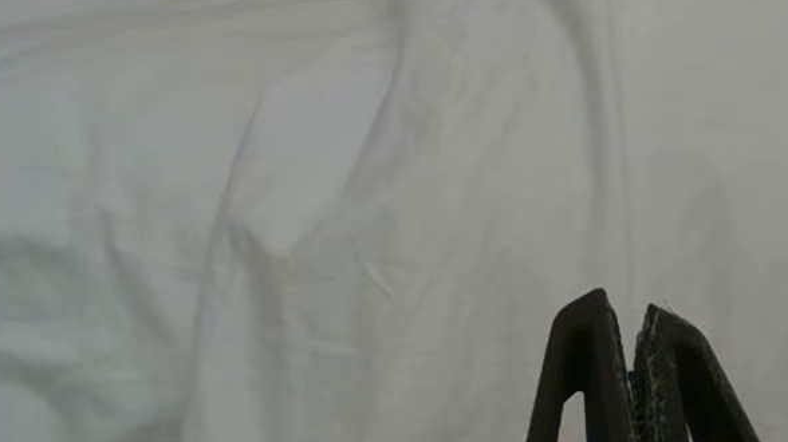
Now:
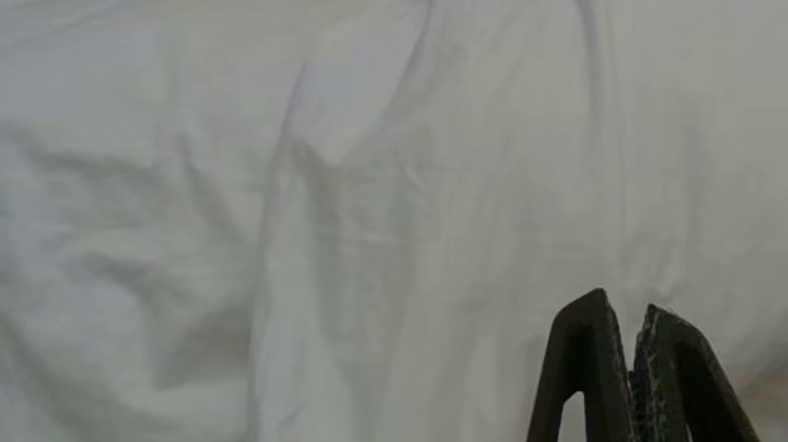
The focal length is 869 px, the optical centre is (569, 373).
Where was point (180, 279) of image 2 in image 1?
[100, 384]
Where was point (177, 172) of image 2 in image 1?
[97, 254]
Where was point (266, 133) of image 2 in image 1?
[202, 208]
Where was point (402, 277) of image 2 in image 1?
[361, 397]
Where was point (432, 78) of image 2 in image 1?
[399, 148]
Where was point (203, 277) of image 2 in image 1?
[127, 383]
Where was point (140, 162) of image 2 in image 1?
[53, 242]
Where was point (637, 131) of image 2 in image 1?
[650, 220]
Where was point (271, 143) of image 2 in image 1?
[208, 221]
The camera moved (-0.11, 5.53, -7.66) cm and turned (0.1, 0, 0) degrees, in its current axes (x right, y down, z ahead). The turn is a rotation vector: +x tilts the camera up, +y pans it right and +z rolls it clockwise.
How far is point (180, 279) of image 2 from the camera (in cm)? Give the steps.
Match in image 1: (100, 384)
Lens distortion: small
Corrected for the turn = (100, 384) rotated by (-0.1, 0, 0) degrees = (100, 386)
Disparity in y = 386 − 279 = 107 px
Pixels from centre = 386 − 373 = 13 px
Depth = (focal length × move down − pixels from centre × move ahead) ÷ disparity = (869 × 5.53 − 13 × (-7.66)) ÷ 107 = (4805.57 − (-99.58)) ÷ 107 = 4905.15 ÷ 107 = 45.8 cm
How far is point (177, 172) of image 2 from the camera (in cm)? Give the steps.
Match in image 1: (97, 254)
Lens distortion: small
Corrected for the turn = (97, 254) rotated by (-0.1, 0, 0) degrees = (97, 256)
Disparity in y = 256 − 172 = 84 px
Pixels from centre = 256 − 373 = -117 px
Depth = (focal length × move down − pixels from centre × move ahead) ÷ disparity = (869 × 5.53 − (-117) × (-7.66)) ÷ 84 = (4805.57 − 896.22) ÷ 84 = 3909.35 ÷ 84 = 46.5 cm
